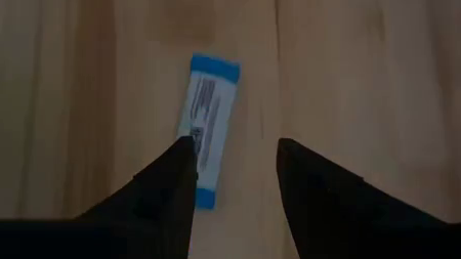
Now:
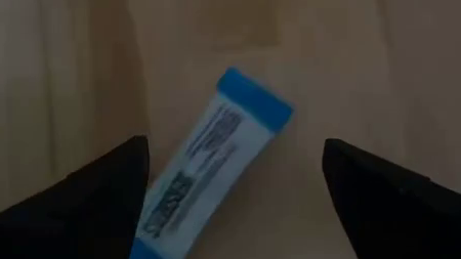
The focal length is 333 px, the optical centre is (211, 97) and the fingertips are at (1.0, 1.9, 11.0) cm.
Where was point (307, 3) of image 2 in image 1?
[235, 22]
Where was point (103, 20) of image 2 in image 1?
[93, 2]
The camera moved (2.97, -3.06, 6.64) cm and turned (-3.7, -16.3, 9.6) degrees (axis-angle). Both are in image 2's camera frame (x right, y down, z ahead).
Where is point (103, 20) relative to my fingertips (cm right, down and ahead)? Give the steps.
Match in image 1: (93, 2)
Lens distortion: small
Without the rotation = (93, 2) rotated by (3.7, 16.3, -9.6) degrees = (176, -2)
Parallax in x = 176 − 103 = 73 px
Pixels from centre = 176 − 211 = -35 px
Depth = (focal length × move right − pixels from centre × move ahead) ÷ parallax = (333 × 2.97 − (-35) × 6.64) ÷ 73 = (989.01 − (-232.4)) ÷ 73 = 1221.41 ÷ 73 = 16.7 cm
Right of the camera = (x − centre x) × depth ÷ focal length = (103 − 211) × 16.7 ÷ 333 = -5.4 cm
Down from the camera = (y − centre y) × depth ÷ focal length = (20 − 97) × 16.7 ÷ 333 = -3.9 cm
From the fingertips = (right, down, depth) − fingertips = (-5.4, -3.9, 16.7) − (1.0, 1.9, 11.0) = (-6.4, -5.8, 5.7) cm
Between the fingers? no
